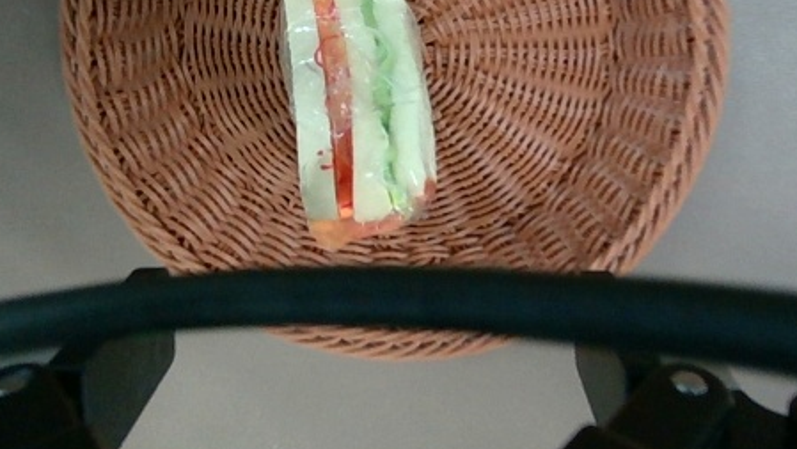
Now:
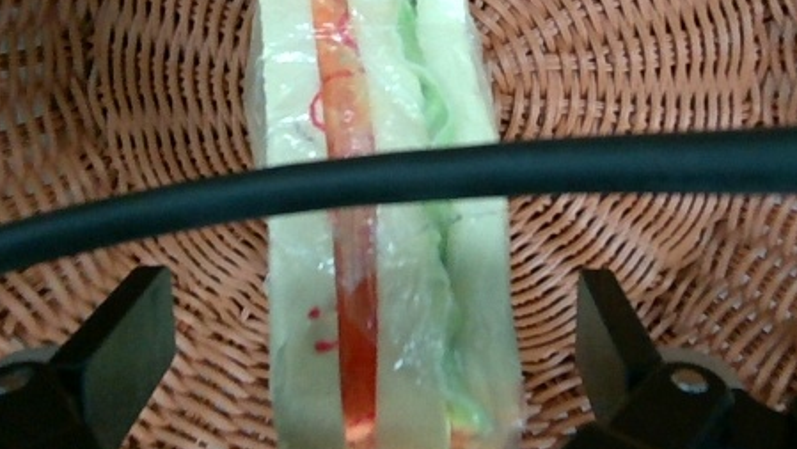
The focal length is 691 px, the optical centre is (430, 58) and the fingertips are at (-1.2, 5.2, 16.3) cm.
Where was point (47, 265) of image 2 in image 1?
[167, 171]
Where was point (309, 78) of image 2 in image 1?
[313, 40]
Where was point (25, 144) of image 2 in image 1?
[149, 98]
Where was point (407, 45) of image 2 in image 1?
[366, 17]
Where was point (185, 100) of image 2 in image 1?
[243, 66]
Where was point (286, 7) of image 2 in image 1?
[299, 2]
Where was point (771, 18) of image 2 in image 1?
out of view
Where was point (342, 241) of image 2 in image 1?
[332, 114]
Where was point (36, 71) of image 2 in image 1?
[151, 53]
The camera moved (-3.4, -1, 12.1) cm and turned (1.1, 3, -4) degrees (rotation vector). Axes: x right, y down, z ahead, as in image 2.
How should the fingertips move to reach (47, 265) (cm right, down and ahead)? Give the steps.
Match in image 1: (167, 171)
Lens distortion: small
With the camera's turn undone = (167, 171) rotated by (-1.1, -3, 4) degrees = (116, 167)
Parallax in y = 167 − 265 = -98 px
Pixels from centre = 167 − 58 = 109 px
Depth = (focal length × move down − pixels from centre × move ahead) / parallax = (691 × (-1) − 109 × 12.1) / (-98) = (-691 − 1318.9) / (-98) = -2009.9 / (-98) = 20.5 cm
Right of the camera = (x − centre x) × depth / focal length = (47 − 430) × 20.5 / 691 = -11.4 cm
Down from the camera = (y − centre y) × depth / focal length = (265 − 58) × 20.5 / 691 = 6.1 cm
From the fingertips = (right, down, depth) − fingertips = (-11.4, 6.1, 20.5) − (-1.2, 5.2, 16.3) = (-10.2, 0.9, 4.2) cm
Would closing now pinch that exact spot? no
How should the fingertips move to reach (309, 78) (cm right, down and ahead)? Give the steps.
Match in image 1: (313, 40)
Lens distortion: small
With the camera's turn undone = (313, 40) rotated by (-1.1, -3, 4) degrees = (277, 44)
Parallax in y = 44 − 78 = -34 px
Pixels from centre = 44 − 58 = -14 px
Depth = (focal length × move down − pixels from centre × move ahead) / parallax = (691 × (-1) − (-14) × 12.1) / (-34) = (-691 − (-169.4)) / (-34) = -521.6 / (-34) = 15.3 cm
Right of the camera = (x − centre x) × depth / focal length = (309 − 430) × 15.3 / 691 = -2.7 cm
Down from the camera = (y − centre y) × depth / focal length = (78 − 58) × 15.3 / 691 = 0.4 cm
From the fingertips = (right, down, depth) − fingertips = (-2.7, 0.4, 15.3) − (-1.2, 5.2, 16.3) = (-1.5, -4.8, -1.0) cm
Would closing now pinch that exact spot? no
